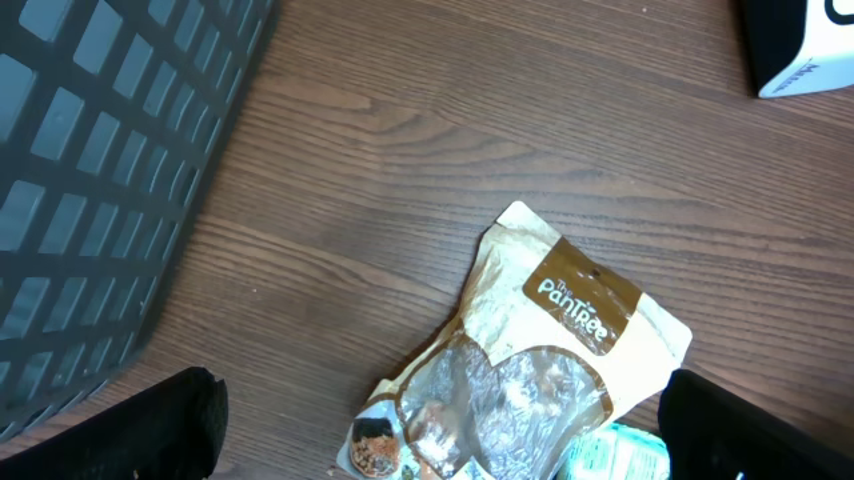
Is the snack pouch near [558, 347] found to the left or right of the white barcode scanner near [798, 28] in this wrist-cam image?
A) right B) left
B) left
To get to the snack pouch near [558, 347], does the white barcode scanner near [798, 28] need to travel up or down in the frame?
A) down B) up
A) down
